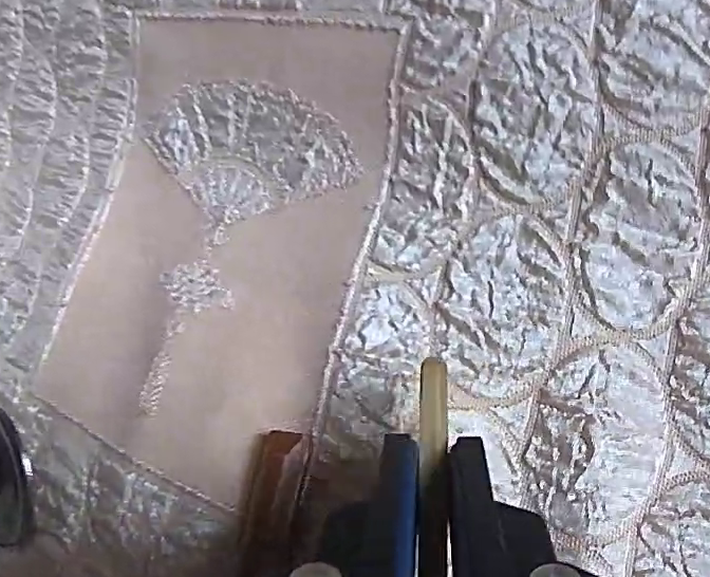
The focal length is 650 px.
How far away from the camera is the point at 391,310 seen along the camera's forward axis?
157 millimetres

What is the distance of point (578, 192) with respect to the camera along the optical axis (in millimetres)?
143

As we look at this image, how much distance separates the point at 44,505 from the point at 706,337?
0.589 feet

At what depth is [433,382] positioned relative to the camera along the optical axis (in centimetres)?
13.4

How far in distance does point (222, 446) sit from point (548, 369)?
0.267ft

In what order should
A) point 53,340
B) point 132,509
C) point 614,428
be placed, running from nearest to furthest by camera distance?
point 614,428 < point 132,509 < point 53,340

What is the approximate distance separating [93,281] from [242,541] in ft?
0.321

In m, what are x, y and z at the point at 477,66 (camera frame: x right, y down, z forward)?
(0.029, -0.055, 0.151)

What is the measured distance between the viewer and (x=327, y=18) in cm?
16.8

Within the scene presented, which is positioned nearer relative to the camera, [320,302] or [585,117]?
[585,117]

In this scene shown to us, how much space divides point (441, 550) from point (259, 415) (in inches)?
2.57

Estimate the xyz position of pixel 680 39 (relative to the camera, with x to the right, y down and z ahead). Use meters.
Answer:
(0.074, -0.058, 0.129)

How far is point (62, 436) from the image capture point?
17.4cm

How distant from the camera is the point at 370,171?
0.167 m

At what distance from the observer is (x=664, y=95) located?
0.433 ft

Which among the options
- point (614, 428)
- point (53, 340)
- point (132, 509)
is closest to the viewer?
point (614, 428)

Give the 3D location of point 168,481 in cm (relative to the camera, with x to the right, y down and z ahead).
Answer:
(-4.9, 4.9, 15.7)

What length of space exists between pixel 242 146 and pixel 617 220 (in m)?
0.108

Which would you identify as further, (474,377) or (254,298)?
(254,298)

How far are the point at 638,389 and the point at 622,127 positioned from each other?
0.060 m

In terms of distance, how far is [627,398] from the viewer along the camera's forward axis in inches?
5.19

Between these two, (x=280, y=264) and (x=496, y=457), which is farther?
(x=280, y=264)

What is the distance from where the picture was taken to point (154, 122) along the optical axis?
0.664 ft
